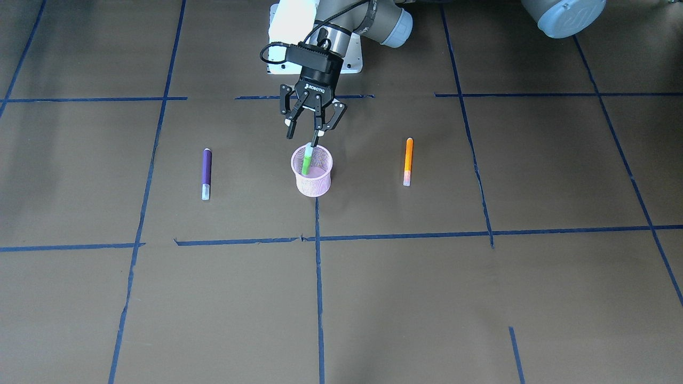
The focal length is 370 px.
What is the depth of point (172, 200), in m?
0.85
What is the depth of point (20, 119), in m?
0.92
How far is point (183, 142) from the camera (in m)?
0.92
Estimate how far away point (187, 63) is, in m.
1.02
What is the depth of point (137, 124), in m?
0.93
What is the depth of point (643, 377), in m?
0.75
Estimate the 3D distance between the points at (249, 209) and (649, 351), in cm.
90.9
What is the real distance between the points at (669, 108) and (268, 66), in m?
1.13
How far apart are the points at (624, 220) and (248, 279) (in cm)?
89.1
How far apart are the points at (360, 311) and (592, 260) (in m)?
0.55
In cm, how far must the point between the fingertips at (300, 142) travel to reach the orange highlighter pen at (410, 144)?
31.2
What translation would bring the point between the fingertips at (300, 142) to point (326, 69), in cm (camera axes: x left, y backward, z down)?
-5.7, 6.8, -12.7
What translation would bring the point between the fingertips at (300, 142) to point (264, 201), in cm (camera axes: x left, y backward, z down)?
9.6, -10.5, 12.6
